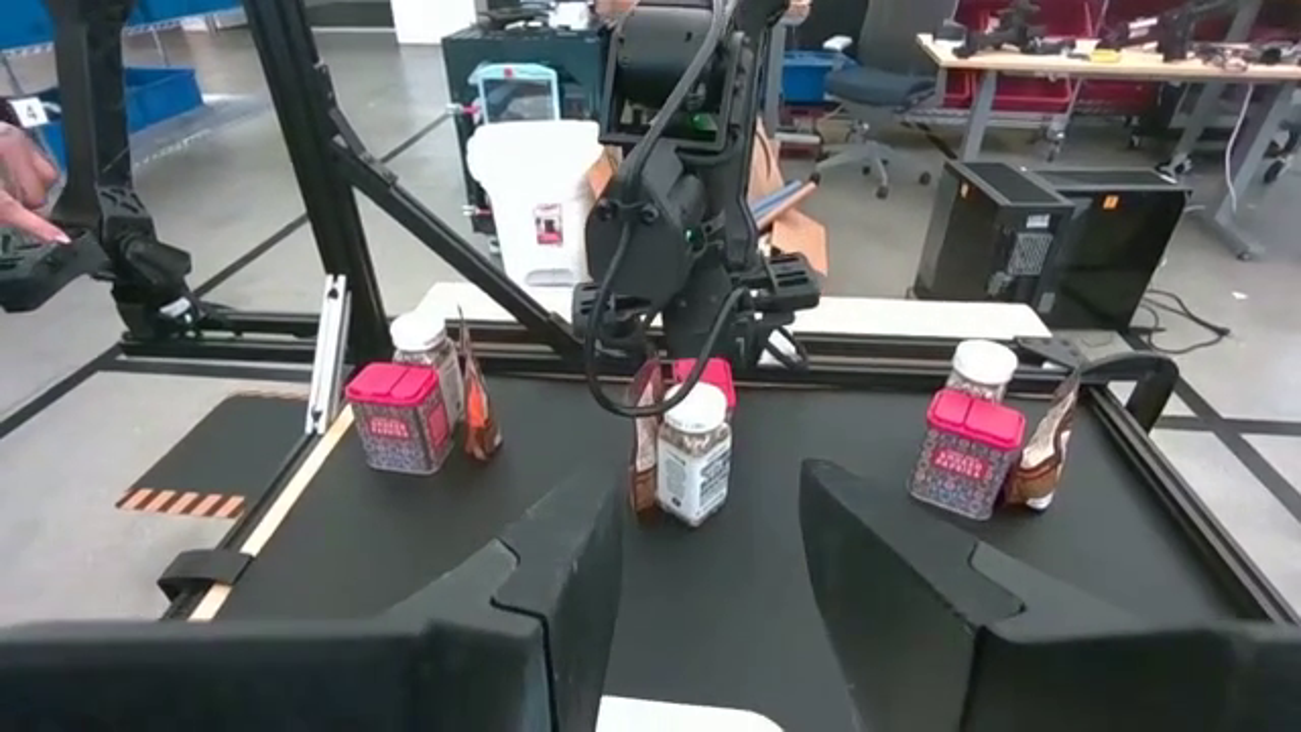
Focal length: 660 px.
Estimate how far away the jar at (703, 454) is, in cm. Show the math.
Real size ≈ 5.5 cm
Endpoints: (657, 454), (730, 454)
Size in pixels = 730 - 657 = 73 px
Depth = focal length * real size / size in pixels = 660 * 5.5 / 73 = 49.7 cm
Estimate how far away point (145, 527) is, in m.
1.602
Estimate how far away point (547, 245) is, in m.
2.434
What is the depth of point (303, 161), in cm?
56.8
